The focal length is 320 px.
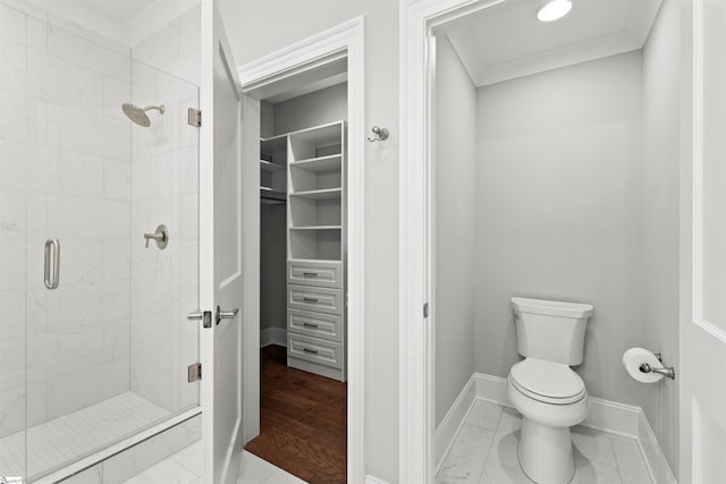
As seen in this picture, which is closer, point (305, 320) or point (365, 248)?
point (365, 248)

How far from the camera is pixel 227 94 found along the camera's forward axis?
4.76ft

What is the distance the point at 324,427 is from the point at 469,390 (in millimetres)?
1010

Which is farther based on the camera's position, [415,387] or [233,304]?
[233,304]

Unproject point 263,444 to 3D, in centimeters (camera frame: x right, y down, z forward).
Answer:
(-57, 116, 183)

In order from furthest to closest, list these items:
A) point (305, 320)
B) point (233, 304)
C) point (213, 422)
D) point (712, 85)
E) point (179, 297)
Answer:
point (305, 320) > point (179, 297) > point (233, 304) > point (213, 422) > point (712, 85)

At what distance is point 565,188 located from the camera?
2.12 meters

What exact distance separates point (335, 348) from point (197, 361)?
44.2 inches

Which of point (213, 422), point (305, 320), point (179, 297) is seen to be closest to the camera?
point (213, 422)

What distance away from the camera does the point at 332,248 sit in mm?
3215

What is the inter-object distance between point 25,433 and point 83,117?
1.70 meters

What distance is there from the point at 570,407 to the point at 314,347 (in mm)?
1926

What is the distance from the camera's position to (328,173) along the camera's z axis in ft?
10.6

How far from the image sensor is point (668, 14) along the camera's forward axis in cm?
143

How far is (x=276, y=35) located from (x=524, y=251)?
6.62 ft

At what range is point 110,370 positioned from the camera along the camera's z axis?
197 centimetres

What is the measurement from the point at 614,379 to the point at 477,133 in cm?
185

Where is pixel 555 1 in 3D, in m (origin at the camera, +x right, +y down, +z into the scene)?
(1.00, -1.25, 1.67)

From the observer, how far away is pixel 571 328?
198 cm

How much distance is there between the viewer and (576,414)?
4.96 feet

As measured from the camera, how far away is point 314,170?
3.18 metres

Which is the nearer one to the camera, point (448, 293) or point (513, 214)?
point (448, 293)

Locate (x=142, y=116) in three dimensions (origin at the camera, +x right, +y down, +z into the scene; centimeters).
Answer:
(-136, -78, 198)
